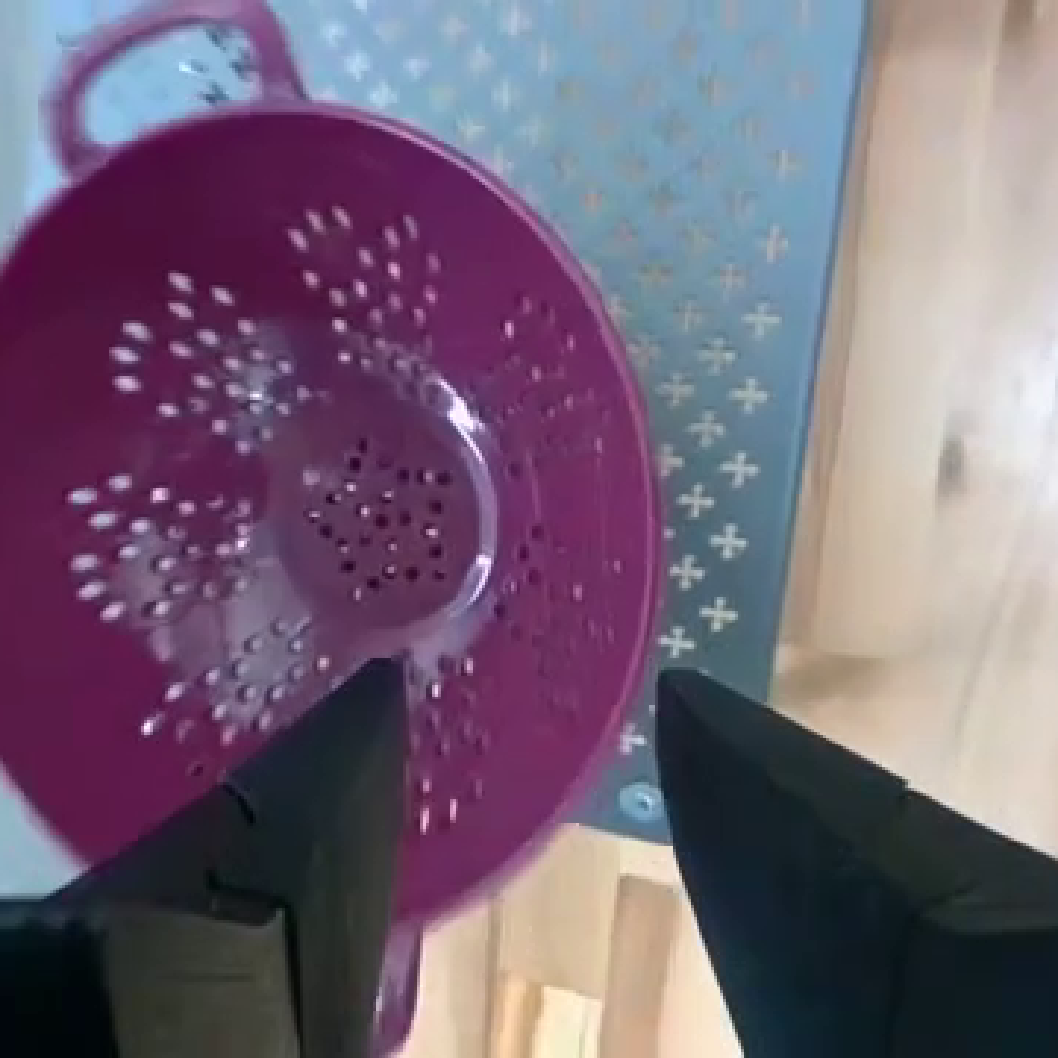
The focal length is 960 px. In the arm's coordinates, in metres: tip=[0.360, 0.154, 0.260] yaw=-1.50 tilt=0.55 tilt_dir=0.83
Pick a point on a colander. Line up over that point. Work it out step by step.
Colander: pixel (292, 471)
Where the gripper would land: (686, 643)
Offset right in the picture ≈ -0.094 m
Offset up in the picture ≈ 0.041 m
Picture right, in the arm's axes = (cos(yaw), sin(yaw)) = (cos(-1.50), sin(-1.50)) = (0.071, -0.997)
Picture up, in the arm's axes = (-sin(yaw), cos(yaw)) = (0.997, 0.071)
Move = offset right · picture right + offset up · picture up = -0.094 · (0.071, -0.997) + 0.041 · (0.997, 0.071) = (0.034, 0.097) m
Goal = tip + move = (0.360, 0.154) + (0.034, 0.097) = (0.394, 0.251) m
Length of the move = √(0.034² + 0.097²) = 0.103 m
Lined up before the move (within 0.02 m)? 0.103 ≥ 0.02, so no
